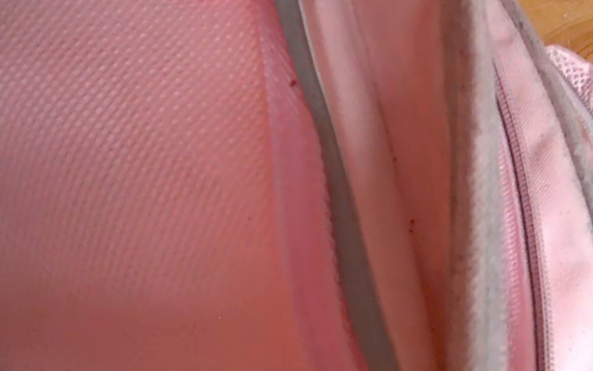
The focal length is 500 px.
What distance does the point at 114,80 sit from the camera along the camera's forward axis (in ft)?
0.535

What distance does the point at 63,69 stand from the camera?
16.5cm

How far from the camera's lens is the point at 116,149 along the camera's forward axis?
16.2cm

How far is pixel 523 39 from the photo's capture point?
6.27 inches

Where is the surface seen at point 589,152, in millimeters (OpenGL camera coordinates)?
(100, 12, -155)

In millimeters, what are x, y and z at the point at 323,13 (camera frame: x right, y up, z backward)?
(10, 45, -154)

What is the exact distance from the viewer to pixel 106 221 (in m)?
0.162

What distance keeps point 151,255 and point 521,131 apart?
4.47 inches

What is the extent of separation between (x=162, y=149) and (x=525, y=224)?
0.345ft

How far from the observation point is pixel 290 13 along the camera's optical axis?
6.16 inches

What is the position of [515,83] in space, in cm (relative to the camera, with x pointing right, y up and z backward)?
(6.9, 3.2, -15.2)

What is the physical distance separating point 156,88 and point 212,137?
0.061 feet

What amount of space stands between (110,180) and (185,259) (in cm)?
2.7

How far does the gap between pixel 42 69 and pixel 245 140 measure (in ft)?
0.173

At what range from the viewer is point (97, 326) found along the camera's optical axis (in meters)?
0.162

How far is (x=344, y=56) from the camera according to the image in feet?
0.498

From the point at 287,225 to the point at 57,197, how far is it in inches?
2.35

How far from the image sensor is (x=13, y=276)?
0.167 metres
